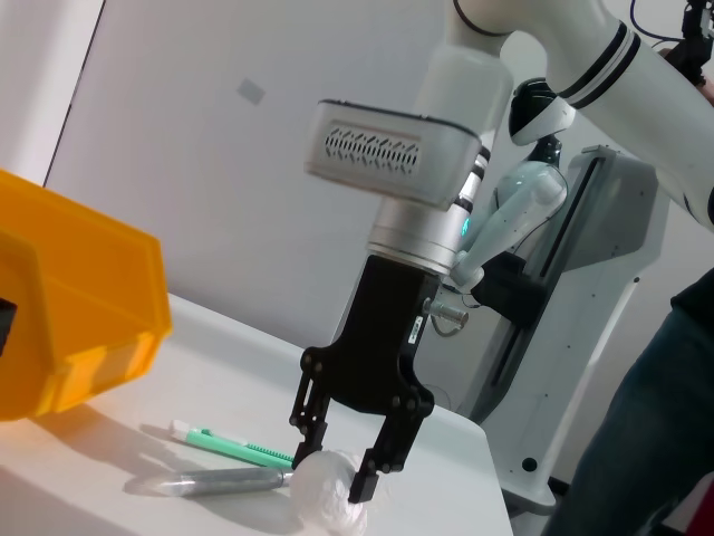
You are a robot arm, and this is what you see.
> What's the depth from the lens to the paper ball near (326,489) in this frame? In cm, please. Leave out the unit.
42.8
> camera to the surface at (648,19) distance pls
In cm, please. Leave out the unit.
236.4
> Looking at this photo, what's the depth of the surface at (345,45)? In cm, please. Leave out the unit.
79.7
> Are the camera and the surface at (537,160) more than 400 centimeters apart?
No.
